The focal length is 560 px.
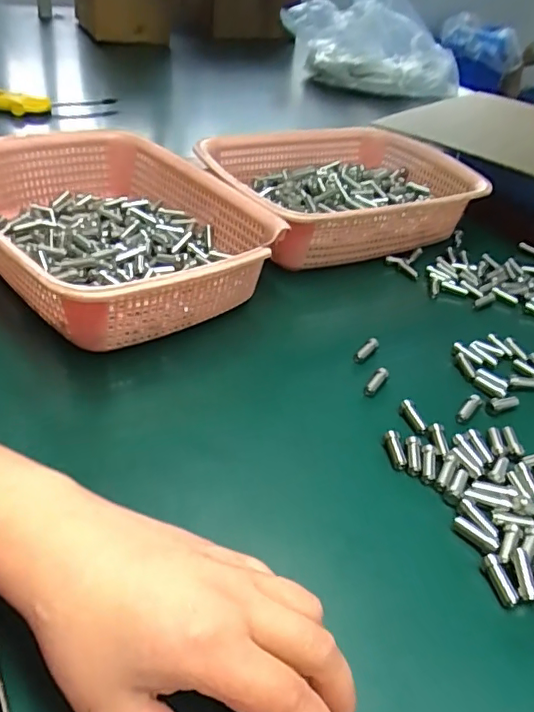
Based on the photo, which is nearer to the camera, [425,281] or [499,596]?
[499,596]

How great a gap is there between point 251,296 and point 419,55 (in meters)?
0.91

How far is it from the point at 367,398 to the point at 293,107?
39.83 inches

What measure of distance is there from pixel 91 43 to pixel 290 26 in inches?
18.17

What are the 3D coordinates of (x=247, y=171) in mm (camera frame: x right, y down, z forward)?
(-23, -222, 674)

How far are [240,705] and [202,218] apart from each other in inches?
17.58

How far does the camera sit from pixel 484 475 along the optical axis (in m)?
0.36

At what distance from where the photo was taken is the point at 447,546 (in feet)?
1.08

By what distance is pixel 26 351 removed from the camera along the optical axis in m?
0.43

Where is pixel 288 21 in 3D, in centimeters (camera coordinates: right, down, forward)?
(4.5, -70.0, 117.2)

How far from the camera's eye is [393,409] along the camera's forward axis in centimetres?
41.6

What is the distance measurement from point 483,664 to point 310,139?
59.2 centimetres

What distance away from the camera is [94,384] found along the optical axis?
42.3cm

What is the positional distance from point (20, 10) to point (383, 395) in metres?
1.54

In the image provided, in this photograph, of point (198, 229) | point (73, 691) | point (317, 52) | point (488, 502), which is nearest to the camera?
point (73, 691)

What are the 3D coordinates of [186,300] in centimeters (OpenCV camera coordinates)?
(-6.1, -4.2, 42.6)

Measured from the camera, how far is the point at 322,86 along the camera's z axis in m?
1.21

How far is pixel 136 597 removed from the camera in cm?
20.8

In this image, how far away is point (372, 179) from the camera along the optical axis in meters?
0.63

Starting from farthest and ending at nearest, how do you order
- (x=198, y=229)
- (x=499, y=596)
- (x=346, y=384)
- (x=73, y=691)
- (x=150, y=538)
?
(x=198, y=229)
(x=346, y=384)
(x=499, y=596)
(x=150, y=538)
(x=73, y=691)

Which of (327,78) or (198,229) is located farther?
(327,78)

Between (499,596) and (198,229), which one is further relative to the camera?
(198,229)

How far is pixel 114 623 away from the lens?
204 mm
